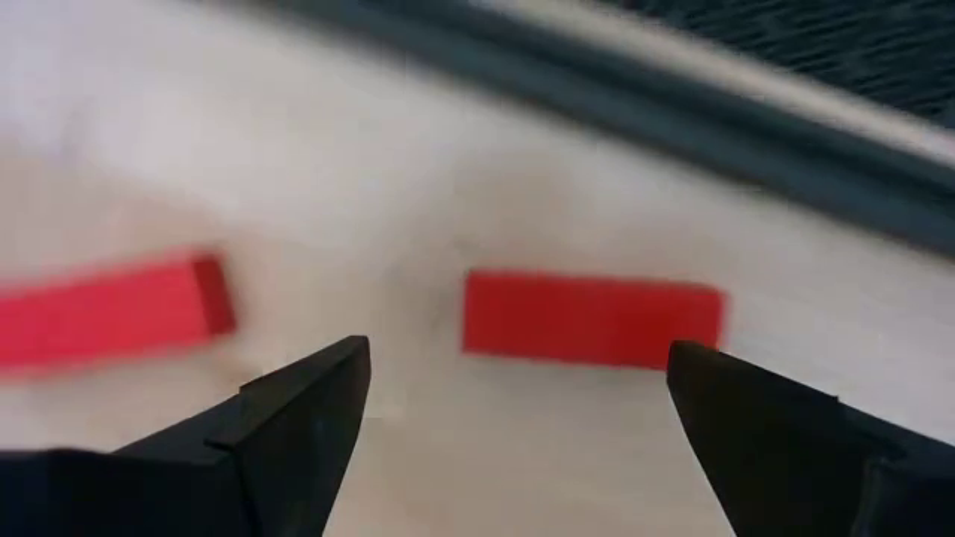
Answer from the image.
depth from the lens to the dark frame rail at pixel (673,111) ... 13.4 cm
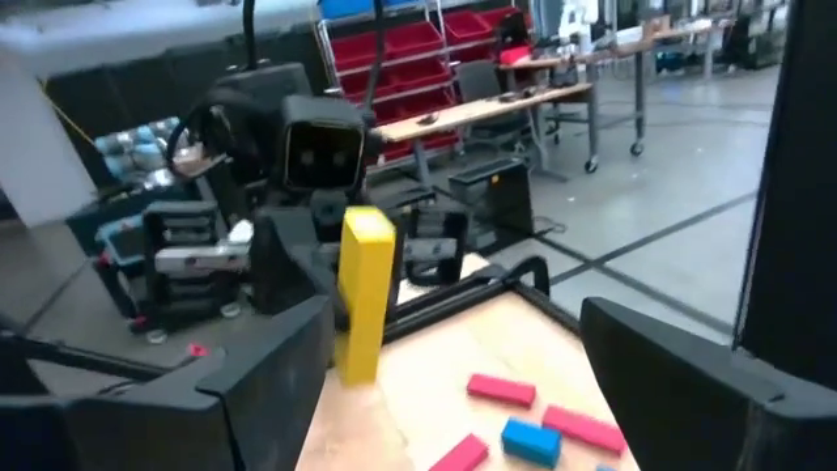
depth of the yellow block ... 16.8 cm
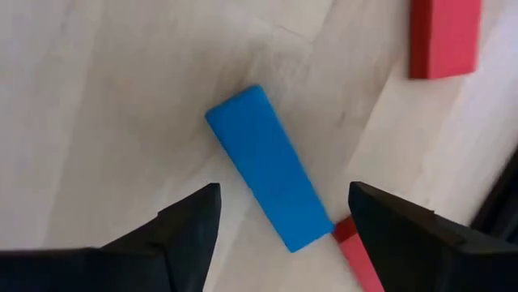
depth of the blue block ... 12.8 cm
